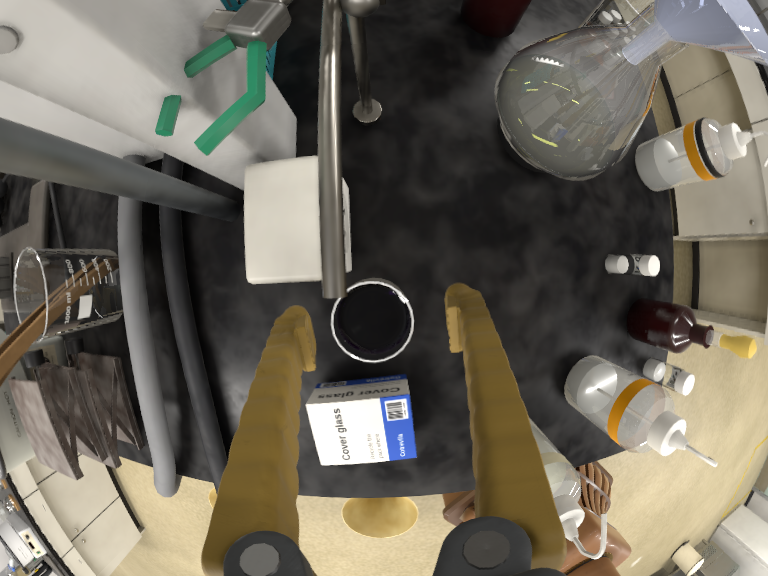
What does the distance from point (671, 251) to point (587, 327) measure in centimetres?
19.8

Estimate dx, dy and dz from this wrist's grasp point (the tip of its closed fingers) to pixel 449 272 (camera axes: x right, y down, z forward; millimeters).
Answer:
(72, -42, 90)

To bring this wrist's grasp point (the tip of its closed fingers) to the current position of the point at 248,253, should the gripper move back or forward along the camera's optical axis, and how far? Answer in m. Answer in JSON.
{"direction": "back", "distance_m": 0.025}

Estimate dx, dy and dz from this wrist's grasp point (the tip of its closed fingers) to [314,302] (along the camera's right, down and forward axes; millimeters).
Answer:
(-70, -10, 93)

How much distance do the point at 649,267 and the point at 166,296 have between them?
0.56 meters

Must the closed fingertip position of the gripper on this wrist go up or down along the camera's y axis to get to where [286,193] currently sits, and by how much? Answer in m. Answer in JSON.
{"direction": "up", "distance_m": 0.091}

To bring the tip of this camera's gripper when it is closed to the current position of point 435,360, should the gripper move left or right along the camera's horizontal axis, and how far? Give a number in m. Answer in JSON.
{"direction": "right", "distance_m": 0.060}

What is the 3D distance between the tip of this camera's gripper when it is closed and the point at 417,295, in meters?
0.10

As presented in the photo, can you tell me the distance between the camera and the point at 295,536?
0.07m

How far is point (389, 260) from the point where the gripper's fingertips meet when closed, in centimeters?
10.4

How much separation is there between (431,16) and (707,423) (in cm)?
275.0

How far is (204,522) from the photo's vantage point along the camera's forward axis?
1248mm

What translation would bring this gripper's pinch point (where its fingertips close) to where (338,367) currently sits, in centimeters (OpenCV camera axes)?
(-4.6, 6.2, 9.9)

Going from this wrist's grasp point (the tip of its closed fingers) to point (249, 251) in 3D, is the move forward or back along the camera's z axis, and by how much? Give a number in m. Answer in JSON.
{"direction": "back", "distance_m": 0.026}

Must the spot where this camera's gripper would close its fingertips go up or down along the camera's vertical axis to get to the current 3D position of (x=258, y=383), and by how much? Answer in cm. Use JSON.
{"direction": "down", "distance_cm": 1.8}

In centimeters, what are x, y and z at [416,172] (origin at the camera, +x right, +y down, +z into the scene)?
(3.4, -12.2, 31.3)

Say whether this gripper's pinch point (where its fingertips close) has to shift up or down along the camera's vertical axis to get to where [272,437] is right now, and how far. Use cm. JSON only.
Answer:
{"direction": "down", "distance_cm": 2.5}

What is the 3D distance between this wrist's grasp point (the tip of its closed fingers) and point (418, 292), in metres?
0.10

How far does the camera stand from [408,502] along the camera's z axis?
660mm

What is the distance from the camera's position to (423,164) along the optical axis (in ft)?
1.02
